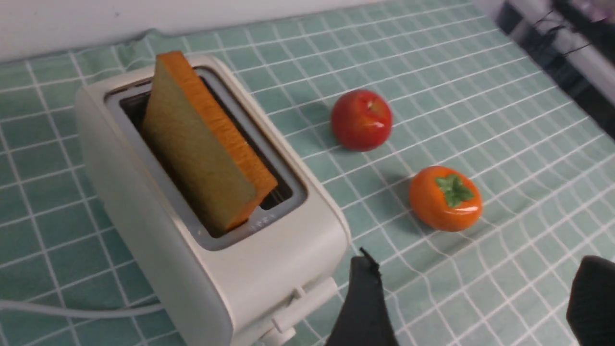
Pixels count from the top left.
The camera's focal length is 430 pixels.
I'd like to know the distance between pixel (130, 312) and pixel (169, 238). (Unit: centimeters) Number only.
15.1

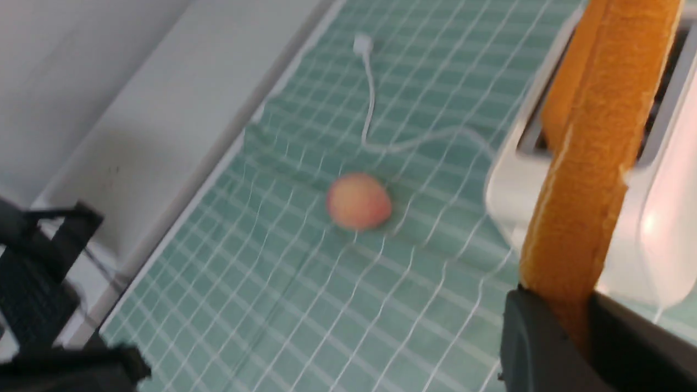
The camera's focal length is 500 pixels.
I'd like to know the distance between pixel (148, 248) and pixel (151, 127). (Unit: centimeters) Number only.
39.1

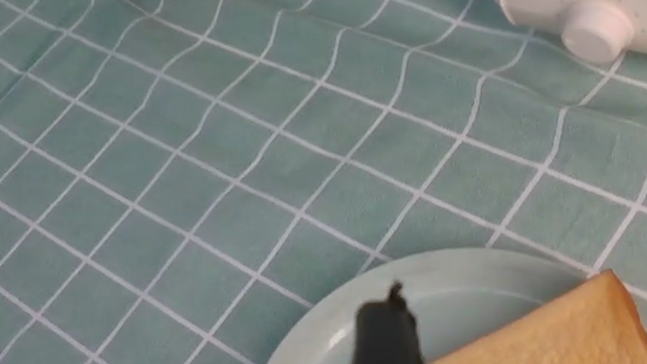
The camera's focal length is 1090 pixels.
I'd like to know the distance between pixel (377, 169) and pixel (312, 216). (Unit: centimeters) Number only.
4.2

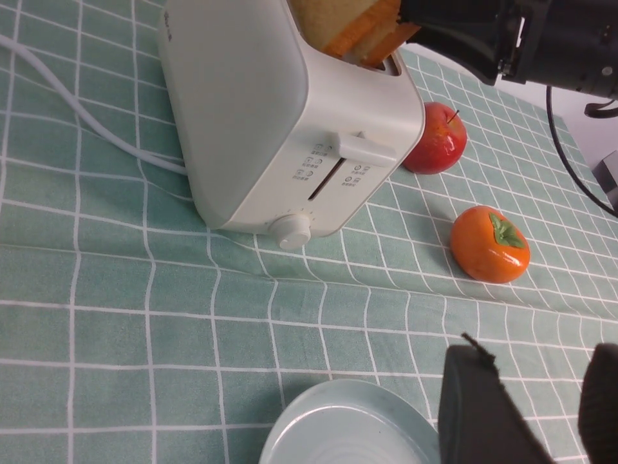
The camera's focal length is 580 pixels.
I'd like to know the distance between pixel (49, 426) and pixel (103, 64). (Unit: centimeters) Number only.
29.3

